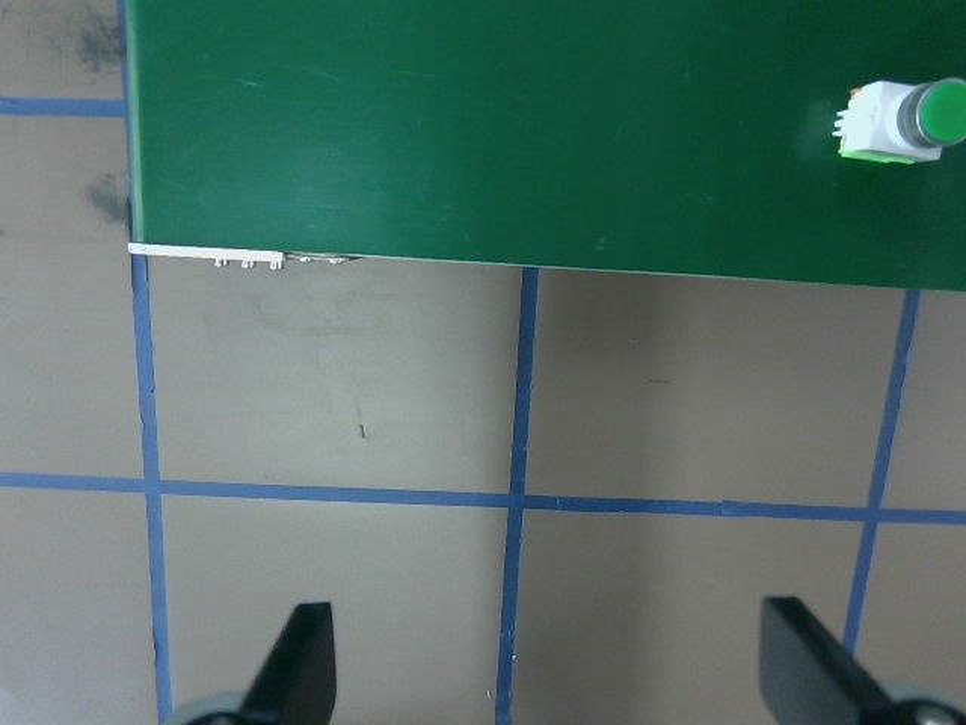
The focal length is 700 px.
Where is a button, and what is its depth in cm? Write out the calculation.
Position in the image: (898, 121)
Endpoints: (897, 83), (901, 163)
Size in the image = sqrt((901 - 897)**2 + (163 - 83)**2) = 80 px
True size ~ 3.6 cm
Depth = focal length * true size / size in the image = 700 * 3.6 / 80 = 31.5 cm
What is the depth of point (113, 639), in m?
0.483
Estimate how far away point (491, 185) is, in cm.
35.2
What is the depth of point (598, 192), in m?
0.353
